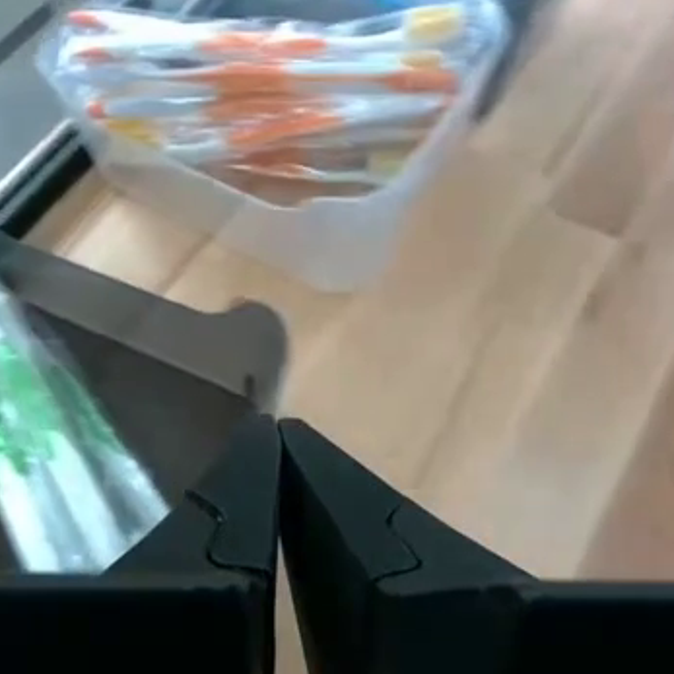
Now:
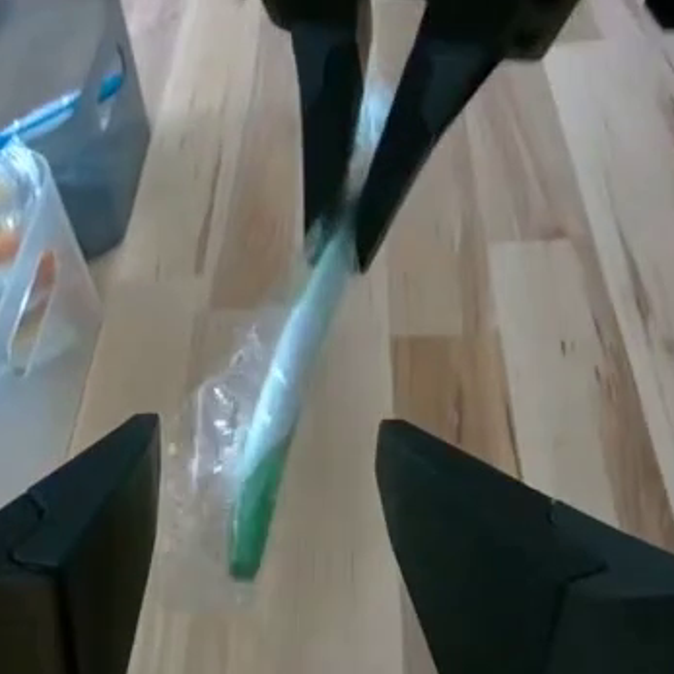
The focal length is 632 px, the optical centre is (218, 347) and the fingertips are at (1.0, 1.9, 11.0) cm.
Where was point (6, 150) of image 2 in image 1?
out of view
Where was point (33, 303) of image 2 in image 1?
[412, 135]
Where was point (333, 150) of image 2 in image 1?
out of view
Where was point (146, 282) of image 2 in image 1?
[494, 158]
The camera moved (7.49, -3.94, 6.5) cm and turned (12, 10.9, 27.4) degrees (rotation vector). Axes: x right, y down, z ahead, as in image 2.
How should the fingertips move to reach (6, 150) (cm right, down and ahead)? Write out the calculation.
Match in image 1: out of view, so can't triangulate
Estimated depth: about 25.7 cm
Right of the camera = (x - centre x) * depth / focal length = (6 - 218) * 25.7 / 632 = -8.6 cm
Down from the camera = (y - centre y) * depth / focal length = (150 - 347) * 25.7 / 632 = -8.0 cm
Offset = (right, down, depth) - fingertips = (-8.6, -8.0, 25.7) - (1.0, 1.9, 11.0) = (-9.6, -9.9, 14.7) cm
Between the fingers? no
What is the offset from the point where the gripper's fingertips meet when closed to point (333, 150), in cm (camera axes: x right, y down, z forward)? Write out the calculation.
Match in image 1: out of view, so can't triangulate
Estimated depth: about 14.9 cm
Right of the camera = (x - centre x) * depth / focal length = (333 - 218) * 14.9 / 632 = 2.7 cm
Down from the camera = (y - centre y) * depth / focal length = (150 - 347) * 14.9 / 632 = -4.6 cm
Offset = (right, down, depth) - fingertips = (2.7, -4.6, 14.9) - (1.0, 1.9, 11.0) = (1.7, -6.5, 3.9) cm
Between the fingers? no
